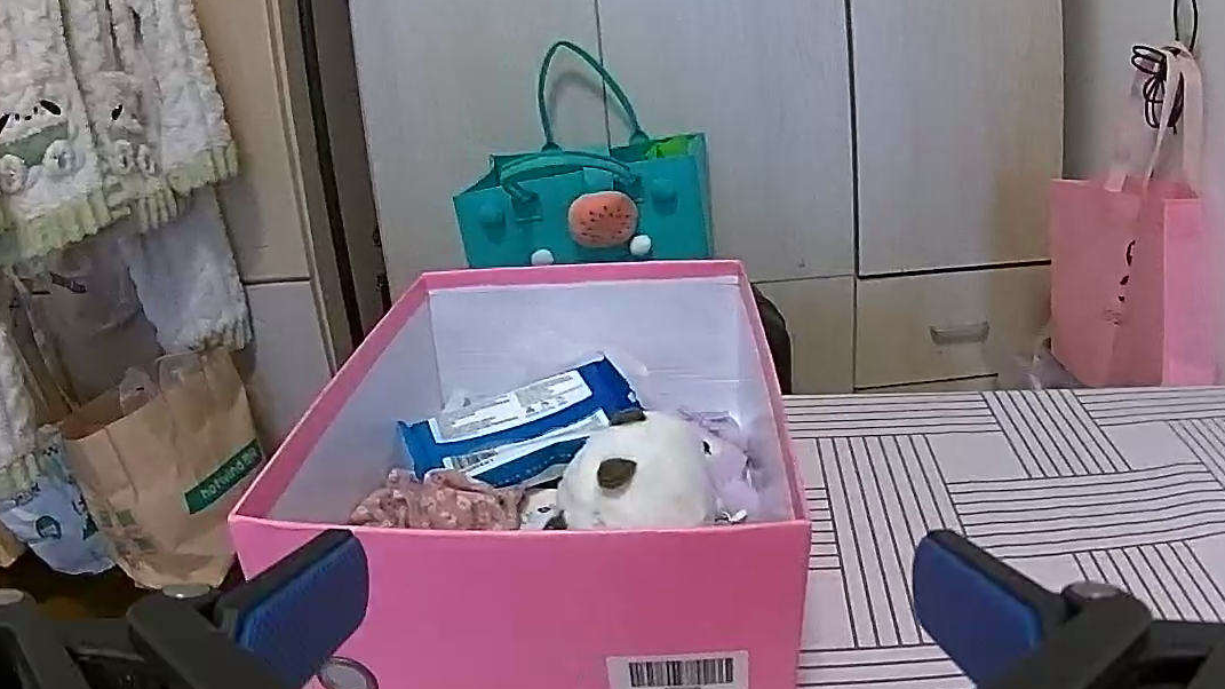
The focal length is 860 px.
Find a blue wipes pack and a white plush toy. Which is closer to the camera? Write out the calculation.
Blue wipes pack: at (508, 440), depth ≈ 45.2 cm
White plush toy: at (635, 476), depth ≈ 37.3 cm
Comparison: 37.3 < 45.2
Closer to the camera: white plush toy
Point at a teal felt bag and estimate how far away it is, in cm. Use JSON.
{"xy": [547, 207], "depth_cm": 101.4}
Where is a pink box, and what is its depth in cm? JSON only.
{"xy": [502, 641], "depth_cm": 28.4}
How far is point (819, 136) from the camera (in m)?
1.18
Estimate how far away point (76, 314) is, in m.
1.36
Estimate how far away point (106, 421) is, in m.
1.18
